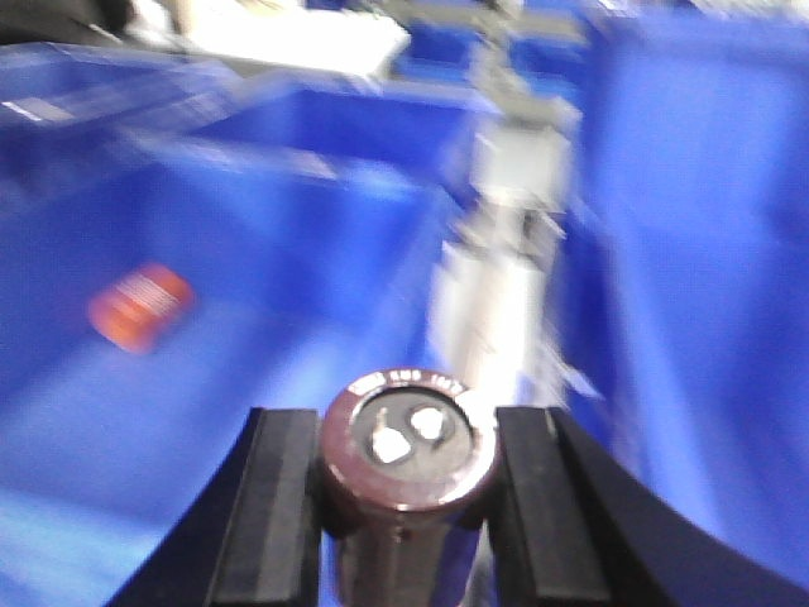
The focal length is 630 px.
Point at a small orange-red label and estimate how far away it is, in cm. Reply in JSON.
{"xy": [140, 306], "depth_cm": 59.5}
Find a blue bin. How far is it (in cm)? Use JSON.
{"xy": [191, 378], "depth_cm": 55.6}
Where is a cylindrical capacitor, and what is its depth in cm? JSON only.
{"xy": [407, 444], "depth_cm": 10.0}
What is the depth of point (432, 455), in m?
0.099
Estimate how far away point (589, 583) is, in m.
0.077
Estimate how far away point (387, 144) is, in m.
1.097
